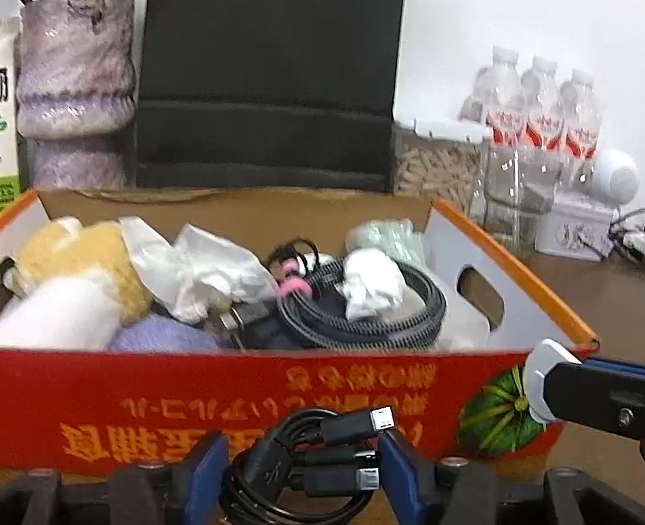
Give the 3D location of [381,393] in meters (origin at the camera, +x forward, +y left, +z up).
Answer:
(0.194, -0.024, -0.051)

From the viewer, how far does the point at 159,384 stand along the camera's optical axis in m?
0.18

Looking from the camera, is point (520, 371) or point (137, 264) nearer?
point (520, 371)

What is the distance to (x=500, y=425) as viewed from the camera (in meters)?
0.22

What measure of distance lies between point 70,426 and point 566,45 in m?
0.70

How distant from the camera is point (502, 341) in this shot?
0.29 meters

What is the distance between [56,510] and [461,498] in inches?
2.95

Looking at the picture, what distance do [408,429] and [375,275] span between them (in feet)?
0.33

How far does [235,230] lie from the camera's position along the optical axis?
1.297 feet

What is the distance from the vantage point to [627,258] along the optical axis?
1.910ft

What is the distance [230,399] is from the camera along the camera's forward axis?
0.18 meters

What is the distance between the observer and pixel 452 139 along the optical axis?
1.696 ft

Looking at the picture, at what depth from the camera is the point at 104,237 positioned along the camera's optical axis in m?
0.26

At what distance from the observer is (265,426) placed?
193 mm

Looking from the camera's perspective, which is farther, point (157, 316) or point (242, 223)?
point (242, 223)

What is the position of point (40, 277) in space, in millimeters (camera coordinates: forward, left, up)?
(254, 159, -5)

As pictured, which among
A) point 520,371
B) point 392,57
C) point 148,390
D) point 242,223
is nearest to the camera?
point 148,390

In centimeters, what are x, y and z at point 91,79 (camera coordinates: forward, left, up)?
(44.3, 22.5, 18.7)

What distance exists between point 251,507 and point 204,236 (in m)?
0.17

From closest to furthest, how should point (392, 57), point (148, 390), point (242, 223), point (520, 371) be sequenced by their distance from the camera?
1. point (148, 390)
2. point (520, 371)
3. point (242, 223)
4. point (392, 57)

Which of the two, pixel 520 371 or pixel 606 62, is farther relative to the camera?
pixel 606 62

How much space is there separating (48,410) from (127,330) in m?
0.09

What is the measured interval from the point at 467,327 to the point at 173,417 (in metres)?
0.17
